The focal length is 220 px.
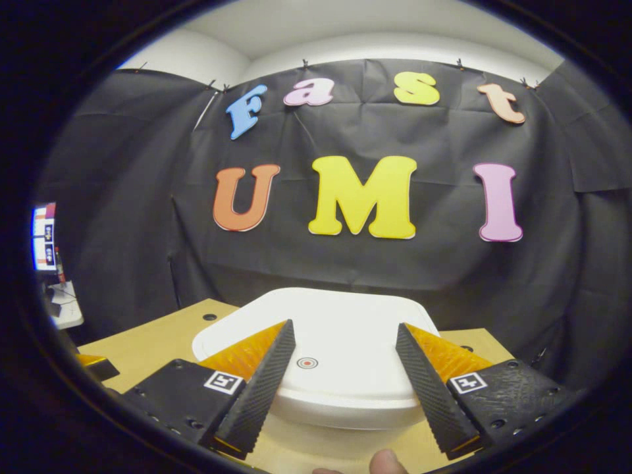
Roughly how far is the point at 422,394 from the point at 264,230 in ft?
2.403

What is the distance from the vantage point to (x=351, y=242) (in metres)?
0.652

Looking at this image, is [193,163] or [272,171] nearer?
[272,171]

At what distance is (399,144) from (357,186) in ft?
0.743

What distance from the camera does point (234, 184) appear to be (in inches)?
31.23

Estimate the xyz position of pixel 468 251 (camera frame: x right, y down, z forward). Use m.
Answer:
(0.457, 0.046, 0.507)

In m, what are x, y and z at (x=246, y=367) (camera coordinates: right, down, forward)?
(-0.041, 0.078, 0.087)

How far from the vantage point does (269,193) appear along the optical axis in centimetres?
74.7

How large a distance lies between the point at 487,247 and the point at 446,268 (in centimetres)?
15.9

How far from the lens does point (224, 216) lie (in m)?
0.801

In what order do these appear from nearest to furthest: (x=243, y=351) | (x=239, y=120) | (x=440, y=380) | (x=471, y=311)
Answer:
1. (x=440, y=380)
2. (x=243, y=351)
3. (x=471, y=311)
4. (x=239, y=120)

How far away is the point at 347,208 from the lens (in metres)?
0.655

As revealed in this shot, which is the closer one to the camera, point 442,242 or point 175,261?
point 442,242

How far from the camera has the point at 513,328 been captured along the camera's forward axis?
1.400ft

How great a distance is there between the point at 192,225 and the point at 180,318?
18.24 inches

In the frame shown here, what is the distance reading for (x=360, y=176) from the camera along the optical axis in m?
0.642

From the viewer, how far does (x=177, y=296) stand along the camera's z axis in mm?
889

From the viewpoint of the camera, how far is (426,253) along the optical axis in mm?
560

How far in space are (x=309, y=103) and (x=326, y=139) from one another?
9.92 inches

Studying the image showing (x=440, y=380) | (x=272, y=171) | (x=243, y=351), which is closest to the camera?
(x=440, y=380)

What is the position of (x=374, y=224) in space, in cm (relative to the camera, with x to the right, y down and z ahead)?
(17.9, -4.4, 62.6)

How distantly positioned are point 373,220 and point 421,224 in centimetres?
15.1

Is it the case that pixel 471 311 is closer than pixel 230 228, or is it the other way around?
pixel 471 311
